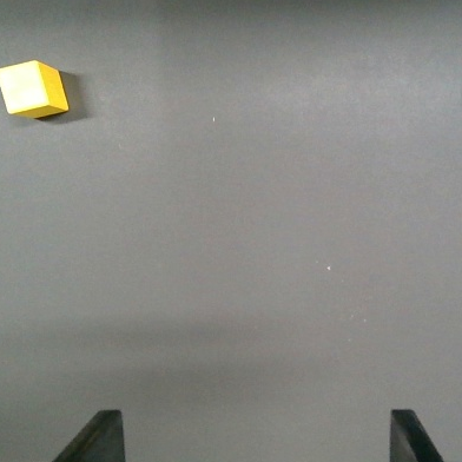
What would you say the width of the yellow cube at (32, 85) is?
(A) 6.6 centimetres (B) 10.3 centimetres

A

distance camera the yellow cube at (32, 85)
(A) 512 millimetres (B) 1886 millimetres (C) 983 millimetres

A

